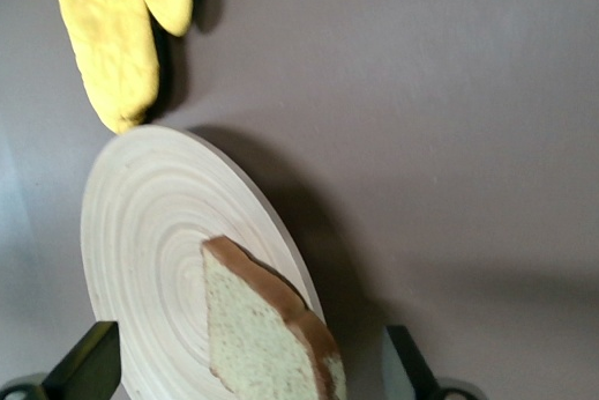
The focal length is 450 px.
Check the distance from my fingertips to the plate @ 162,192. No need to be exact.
About 234 millimeters.
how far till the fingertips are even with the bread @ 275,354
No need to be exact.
Roughly 96 millimeters.
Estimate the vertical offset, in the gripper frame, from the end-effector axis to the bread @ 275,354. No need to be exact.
Looks like 62 millimeters down.
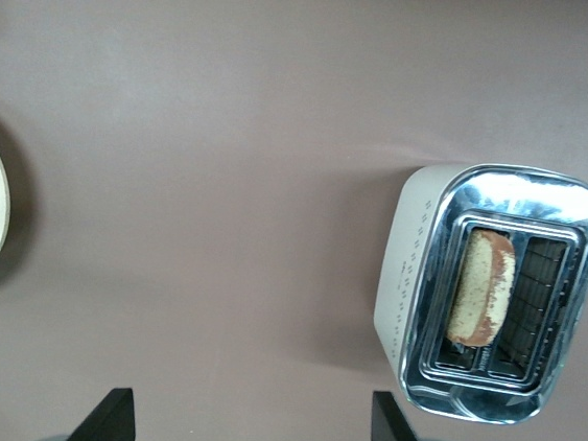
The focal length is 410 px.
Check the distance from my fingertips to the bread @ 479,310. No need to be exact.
About 279 millimeters.
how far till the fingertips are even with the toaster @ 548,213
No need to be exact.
Roughly 200 millimeters.
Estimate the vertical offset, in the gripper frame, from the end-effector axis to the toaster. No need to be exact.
Looks like 71 millimeters up.
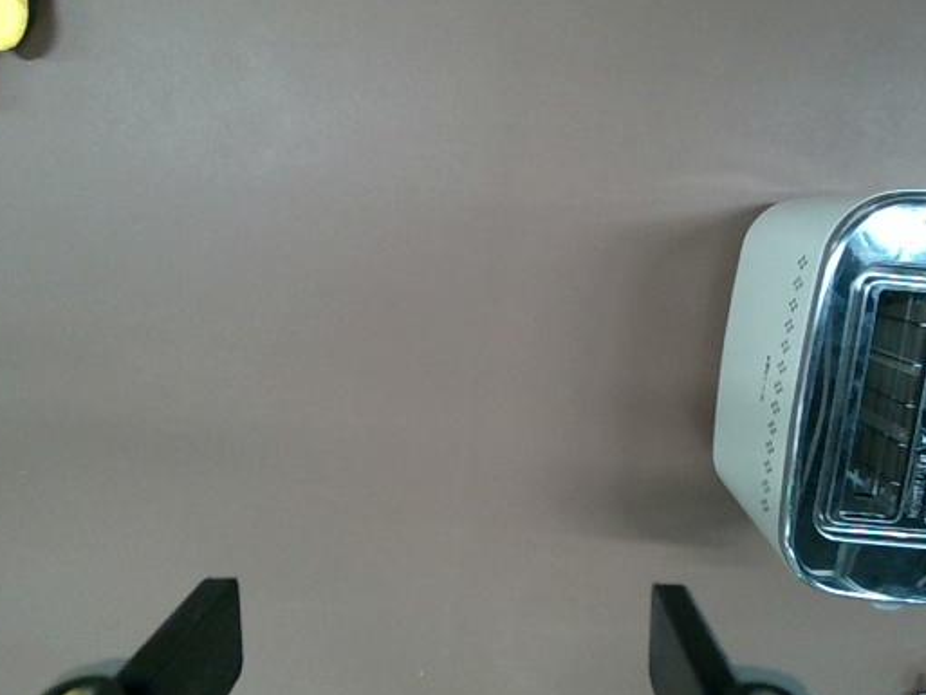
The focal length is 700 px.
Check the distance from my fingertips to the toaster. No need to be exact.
About 377 millimeters.
